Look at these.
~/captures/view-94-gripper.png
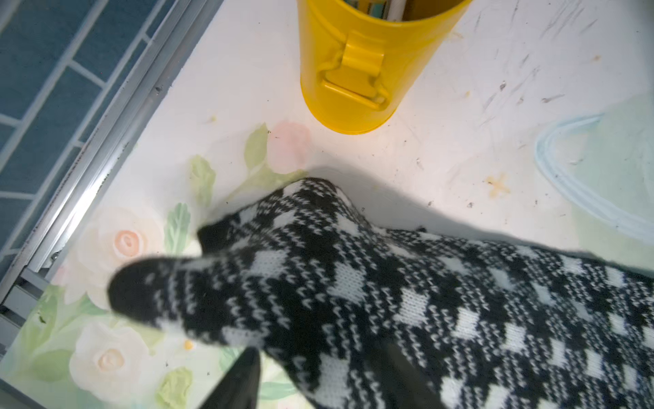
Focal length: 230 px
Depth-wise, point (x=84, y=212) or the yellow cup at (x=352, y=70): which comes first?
Checking point (x=84, y=212) against the yellow cup at (x=352, y=70), the one with less depth is the yellow cup at (x=352, y=70).
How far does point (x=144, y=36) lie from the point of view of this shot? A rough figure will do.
In camera coordinates, point (x=144, y=36) has a depth of 23 cm.
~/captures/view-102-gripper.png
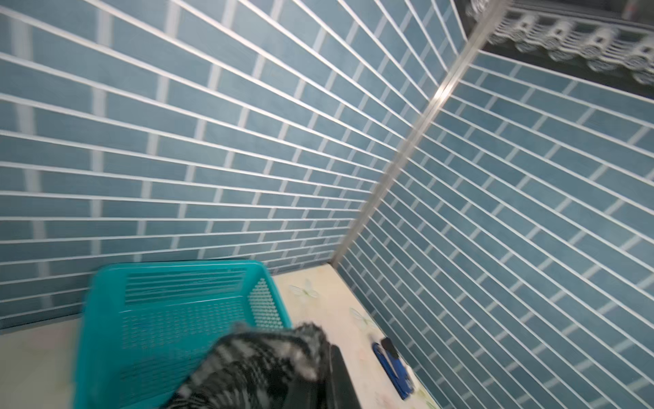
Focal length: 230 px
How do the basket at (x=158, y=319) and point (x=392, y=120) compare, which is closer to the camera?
Of point (x=392, y=120) and the basket at (x=158, y=319), the one nearer the lens is the basket at (x=158, y=319).
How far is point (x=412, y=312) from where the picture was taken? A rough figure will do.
Looking through the camera, point (x=412, y=312) is about 79 cm away.
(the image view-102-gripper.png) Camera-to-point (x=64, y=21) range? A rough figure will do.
The depth of point (x=64, y=21) is 24 cm.
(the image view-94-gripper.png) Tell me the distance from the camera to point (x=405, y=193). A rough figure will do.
The picture puts point (x=405, y=193) at a depth of 21 cm.
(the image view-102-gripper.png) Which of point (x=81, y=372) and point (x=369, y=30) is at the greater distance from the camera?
Between point (x=81, y=372) and point (x=369, y=30), the object deeper in the scene is point (x=369, y=30).
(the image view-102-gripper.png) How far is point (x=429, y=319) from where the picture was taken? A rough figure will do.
The distance between the camera and point (x=429, y=319) comes out to 76 cm.
